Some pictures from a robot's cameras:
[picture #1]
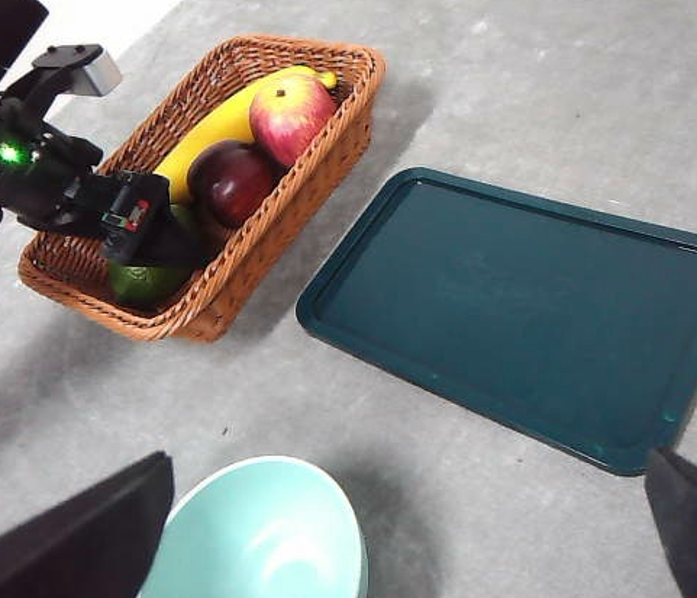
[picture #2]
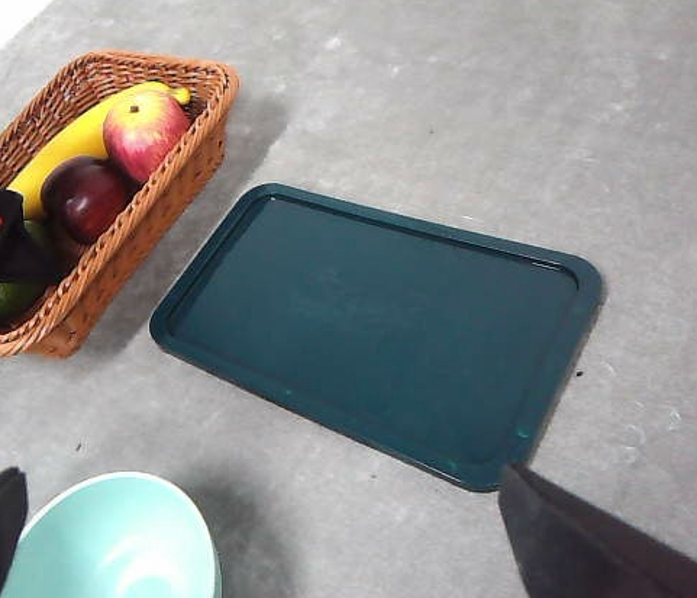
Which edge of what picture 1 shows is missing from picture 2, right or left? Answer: left
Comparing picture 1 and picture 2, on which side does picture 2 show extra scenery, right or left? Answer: right
